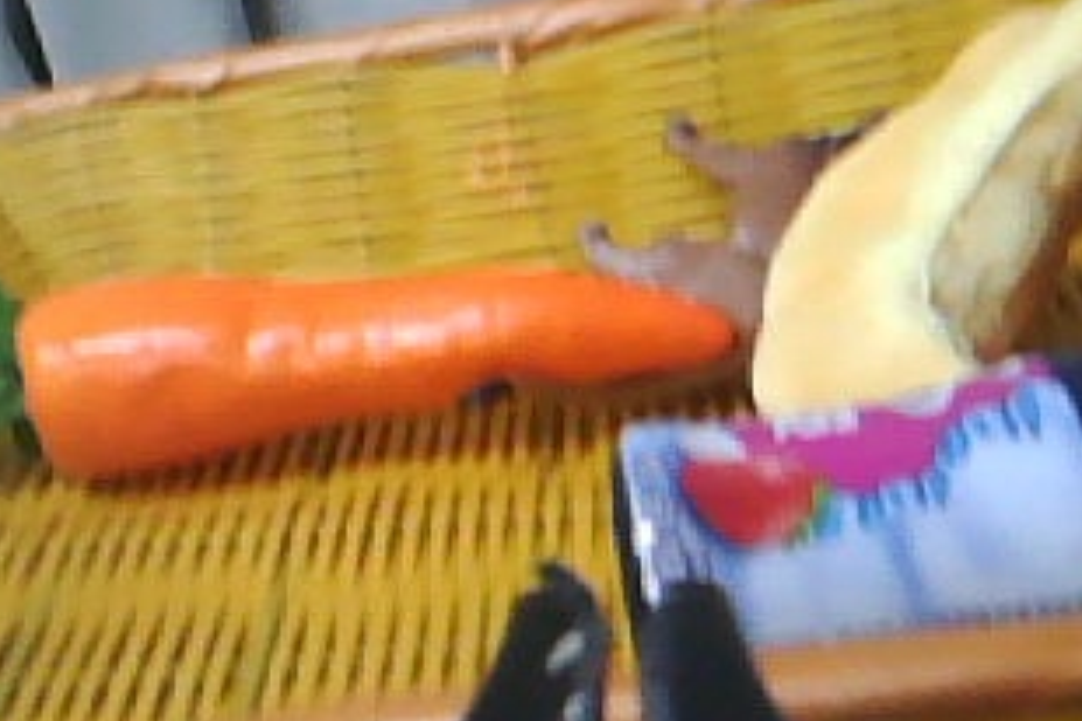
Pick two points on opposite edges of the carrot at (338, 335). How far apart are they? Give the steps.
Physical size ≈ 12.1 cm
Edge pixels: (27, 394), (633, 280)
Size in the image = √((633 − 27)² + (394 − 280)²) = 617 px
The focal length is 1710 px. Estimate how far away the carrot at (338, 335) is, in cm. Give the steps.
Depth = focal length × physical size / size in the image = 1710 × 12.1 / 617 = 33.5 cm
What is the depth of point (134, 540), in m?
0.326
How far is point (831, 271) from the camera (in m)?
0.311
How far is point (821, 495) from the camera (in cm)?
22.0
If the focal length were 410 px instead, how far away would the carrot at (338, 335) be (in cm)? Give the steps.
Depth = focal length × physical size / size in the image = 410 × 12.1 / 617 = 8.0 cm
